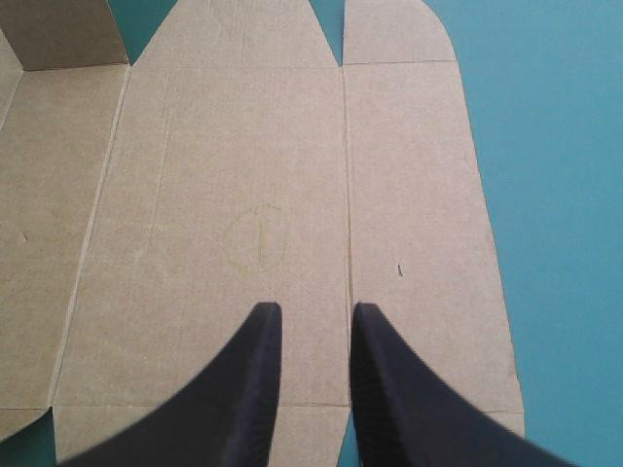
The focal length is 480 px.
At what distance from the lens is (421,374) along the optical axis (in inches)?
3.39

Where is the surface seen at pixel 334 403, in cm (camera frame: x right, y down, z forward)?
(1.4, 11.7, 29.3)

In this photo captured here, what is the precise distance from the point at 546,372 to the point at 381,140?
198 mm

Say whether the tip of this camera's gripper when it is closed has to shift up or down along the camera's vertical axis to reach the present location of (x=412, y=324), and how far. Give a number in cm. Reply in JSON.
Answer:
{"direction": "down", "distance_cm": 4.2}

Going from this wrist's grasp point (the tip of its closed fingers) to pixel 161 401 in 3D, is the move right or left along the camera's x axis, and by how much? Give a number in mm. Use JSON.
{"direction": "left", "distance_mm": 92}

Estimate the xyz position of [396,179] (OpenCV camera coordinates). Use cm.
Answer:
(6.6, -2.4, 36.6)

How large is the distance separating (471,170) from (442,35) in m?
0.143

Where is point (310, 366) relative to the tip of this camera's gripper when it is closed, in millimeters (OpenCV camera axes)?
(-2, 66, 181)

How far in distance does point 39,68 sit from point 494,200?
0.399m

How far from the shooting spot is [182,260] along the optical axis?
1.111 ft

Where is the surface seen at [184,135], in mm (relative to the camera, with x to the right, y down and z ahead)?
(-102, -61, 389)

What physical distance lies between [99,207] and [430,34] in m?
0.316

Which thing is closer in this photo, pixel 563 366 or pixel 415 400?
pixel 415 400

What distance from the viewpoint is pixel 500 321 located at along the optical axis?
31.4cm

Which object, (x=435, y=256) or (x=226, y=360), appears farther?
(x=435, y=256)

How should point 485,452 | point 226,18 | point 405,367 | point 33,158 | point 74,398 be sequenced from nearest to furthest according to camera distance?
point 485,452
point 405,367
point 74,398
point 33,158
point 226,18

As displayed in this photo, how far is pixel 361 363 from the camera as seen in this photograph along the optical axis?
0.332ft

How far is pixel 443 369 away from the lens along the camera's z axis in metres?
0.301

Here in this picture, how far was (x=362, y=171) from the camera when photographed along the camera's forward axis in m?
0.370

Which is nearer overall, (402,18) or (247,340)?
(247,340)

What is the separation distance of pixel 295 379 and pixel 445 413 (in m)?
0.240

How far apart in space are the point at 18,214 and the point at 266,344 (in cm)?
33.7

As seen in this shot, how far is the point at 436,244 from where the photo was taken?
34.0 centimetres

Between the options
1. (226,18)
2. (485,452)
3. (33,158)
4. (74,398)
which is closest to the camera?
(485,452)

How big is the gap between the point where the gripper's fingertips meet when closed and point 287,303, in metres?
0.203

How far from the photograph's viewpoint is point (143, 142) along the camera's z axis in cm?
38.7

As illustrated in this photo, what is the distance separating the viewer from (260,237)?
34.6 cm
